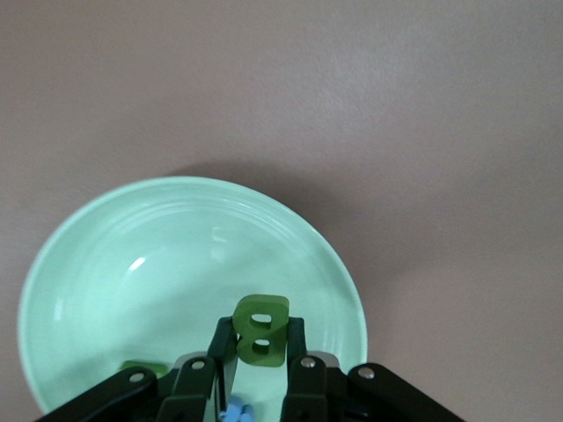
The breadth of the green letter at (259, 329) is about 0.023 m.
Along the camera's viewing axis, the green letter at (259, 329) is 0.147 m out.
The depth of the mint green plate at (132, 263) is 0.206 m.
